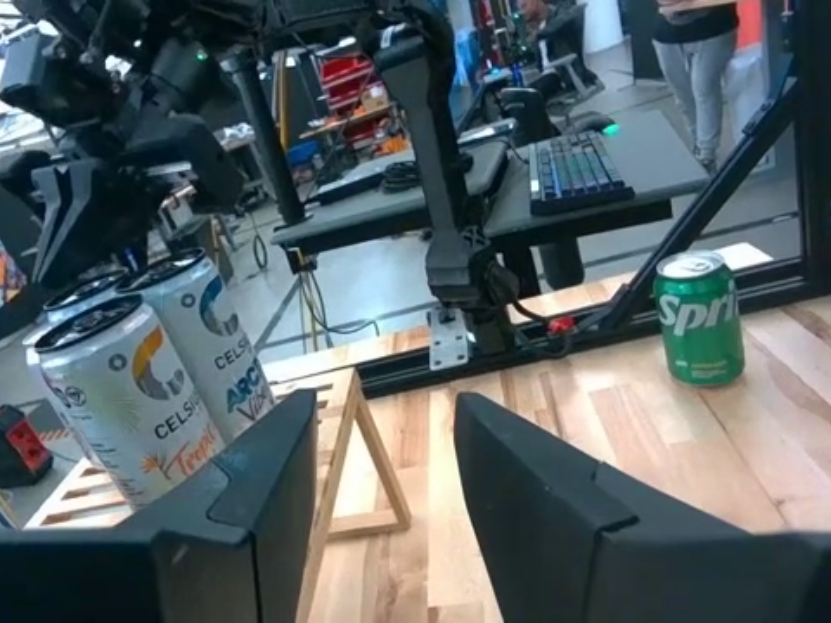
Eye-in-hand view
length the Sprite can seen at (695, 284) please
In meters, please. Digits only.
0.131

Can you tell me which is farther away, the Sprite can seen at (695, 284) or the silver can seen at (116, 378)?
Sprite can

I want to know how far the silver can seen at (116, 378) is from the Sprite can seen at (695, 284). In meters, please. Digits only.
0.498

